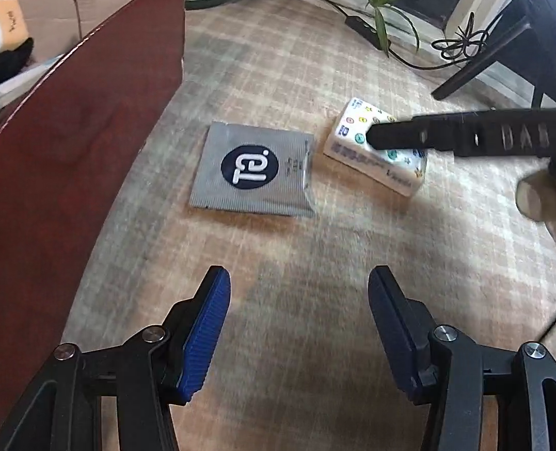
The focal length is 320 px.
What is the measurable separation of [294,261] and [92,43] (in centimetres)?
15.3

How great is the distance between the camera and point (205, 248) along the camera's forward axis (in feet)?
0.578

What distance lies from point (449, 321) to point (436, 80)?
0.958ft

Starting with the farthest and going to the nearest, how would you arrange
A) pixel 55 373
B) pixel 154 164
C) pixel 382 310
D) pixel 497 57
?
pixel 497 57 → pixel 154 164 → pixel 382 310 → pixel 55 373

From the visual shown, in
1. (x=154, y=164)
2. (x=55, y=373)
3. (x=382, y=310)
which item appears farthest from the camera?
(x=154, y=164)

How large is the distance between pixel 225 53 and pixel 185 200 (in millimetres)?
162

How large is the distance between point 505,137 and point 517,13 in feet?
1.249

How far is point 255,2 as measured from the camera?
32.7cm

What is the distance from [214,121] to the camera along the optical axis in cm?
21.7

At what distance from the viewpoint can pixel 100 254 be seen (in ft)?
0.526

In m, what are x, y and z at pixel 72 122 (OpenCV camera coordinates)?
(-0.087, -0.040, 0.107)

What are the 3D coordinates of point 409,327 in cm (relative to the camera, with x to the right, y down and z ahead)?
(3.4, 2.8, 7.7)

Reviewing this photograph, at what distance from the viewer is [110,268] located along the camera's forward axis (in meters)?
0.158

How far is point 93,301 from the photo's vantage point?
0.148 meters

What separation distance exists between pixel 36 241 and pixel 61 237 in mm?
21

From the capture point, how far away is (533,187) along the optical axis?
13.0 cm

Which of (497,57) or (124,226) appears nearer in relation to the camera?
(124,226)

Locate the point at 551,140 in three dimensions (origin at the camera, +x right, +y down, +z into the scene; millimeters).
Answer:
(105, -29, 85)

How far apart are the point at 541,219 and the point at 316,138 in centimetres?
16.7

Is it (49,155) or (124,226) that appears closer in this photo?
(49,155)

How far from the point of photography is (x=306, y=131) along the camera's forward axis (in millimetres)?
234

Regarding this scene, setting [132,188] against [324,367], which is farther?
[132,188]

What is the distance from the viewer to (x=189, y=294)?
0.163m
